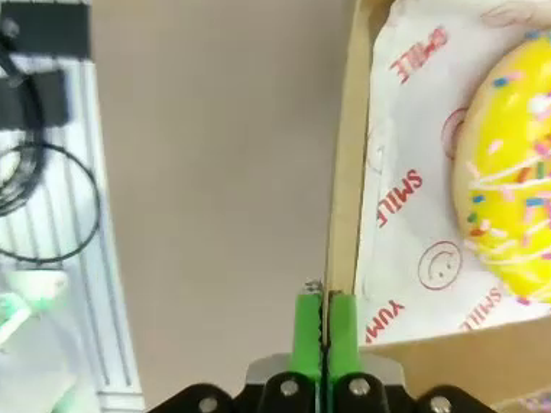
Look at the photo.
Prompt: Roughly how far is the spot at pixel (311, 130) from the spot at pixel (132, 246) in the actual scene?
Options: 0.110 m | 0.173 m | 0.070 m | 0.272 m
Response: 0.173 m

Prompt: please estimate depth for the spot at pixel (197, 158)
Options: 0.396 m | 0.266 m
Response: 0.396 m

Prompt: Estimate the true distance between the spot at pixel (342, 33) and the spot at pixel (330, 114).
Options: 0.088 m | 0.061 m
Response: 0.061 m

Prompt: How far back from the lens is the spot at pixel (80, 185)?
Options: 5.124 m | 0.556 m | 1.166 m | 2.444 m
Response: 0.556 m

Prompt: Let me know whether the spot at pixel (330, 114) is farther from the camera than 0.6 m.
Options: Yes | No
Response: No

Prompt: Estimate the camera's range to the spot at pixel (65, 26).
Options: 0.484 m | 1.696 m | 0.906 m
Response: 0.484 m

